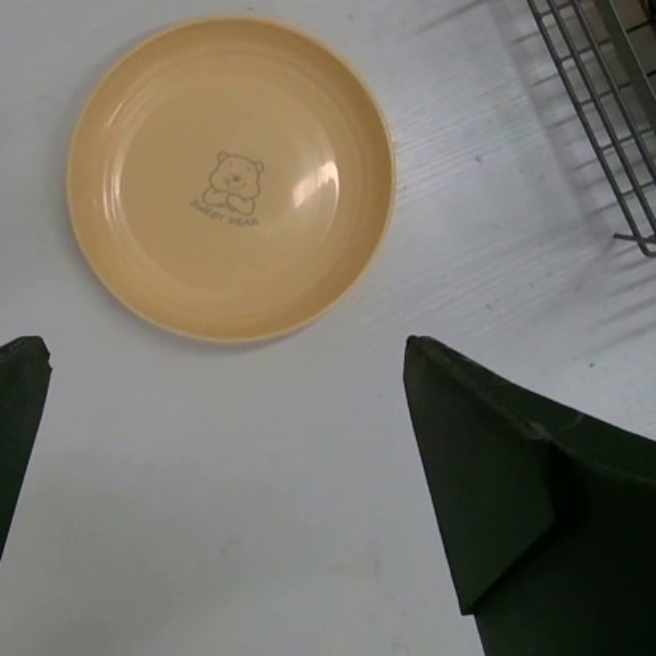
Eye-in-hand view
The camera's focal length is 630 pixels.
Give me the depth of the large peach plate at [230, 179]. 39.6 cm
